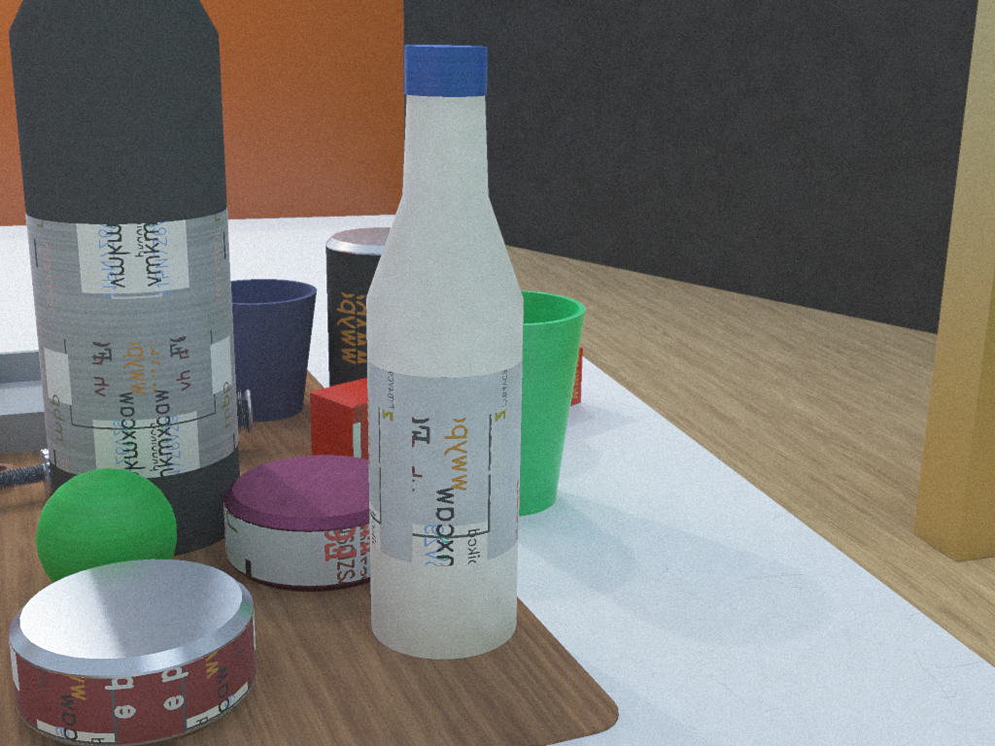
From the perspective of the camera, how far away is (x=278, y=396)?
74.1 cm

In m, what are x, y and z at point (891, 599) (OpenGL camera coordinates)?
(0.173, -0.100, -0.529)

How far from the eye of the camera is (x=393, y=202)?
60.55 inches

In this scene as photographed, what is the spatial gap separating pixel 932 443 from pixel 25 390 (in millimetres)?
1907

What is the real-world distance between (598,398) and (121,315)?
0.368 meters

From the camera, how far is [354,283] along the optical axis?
28.55 inches

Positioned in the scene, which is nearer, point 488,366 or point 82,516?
point 488,366

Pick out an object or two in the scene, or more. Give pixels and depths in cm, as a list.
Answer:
- bottle (444,382): 43.9 cm
- can (301,524): 51.3 cm

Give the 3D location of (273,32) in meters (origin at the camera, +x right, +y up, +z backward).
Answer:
(-0.268, 0.407, -1.440)

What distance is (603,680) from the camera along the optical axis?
460 millimetres

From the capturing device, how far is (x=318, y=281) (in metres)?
1.148

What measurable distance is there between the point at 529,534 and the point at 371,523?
0.132 meters

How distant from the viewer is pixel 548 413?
0.595m

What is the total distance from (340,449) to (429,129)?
0.908 feet

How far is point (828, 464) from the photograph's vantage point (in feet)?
9.064

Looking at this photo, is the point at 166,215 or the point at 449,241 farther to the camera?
the point at 166,215

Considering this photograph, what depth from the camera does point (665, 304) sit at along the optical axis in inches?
169.63

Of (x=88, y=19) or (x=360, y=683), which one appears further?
(x=88, y=19)
